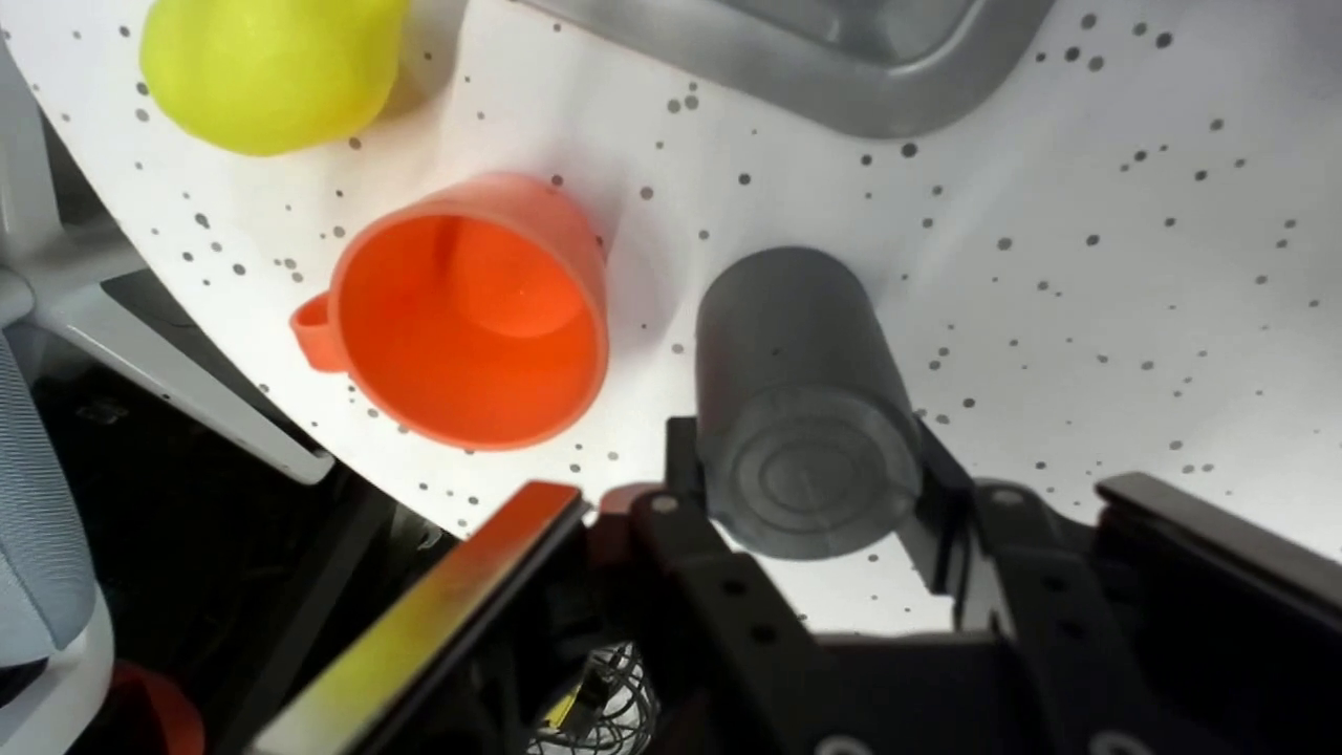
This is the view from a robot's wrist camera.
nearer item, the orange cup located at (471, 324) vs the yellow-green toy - the yellow-green toy
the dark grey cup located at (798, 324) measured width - 4 cm
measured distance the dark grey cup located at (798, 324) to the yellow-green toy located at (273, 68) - 11 cm
